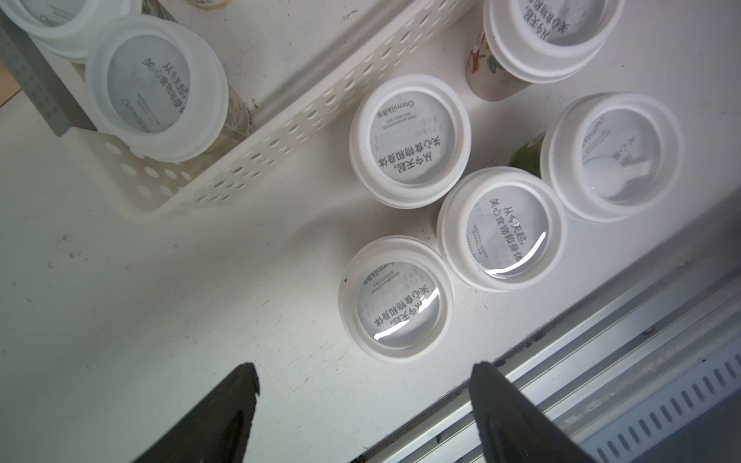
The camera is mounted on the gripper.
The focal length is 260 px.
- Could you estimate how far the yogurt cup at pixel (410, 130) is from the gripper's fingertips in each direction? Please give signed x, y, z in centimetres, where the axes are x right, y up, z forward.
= [2.6, 10.4, 5.8]
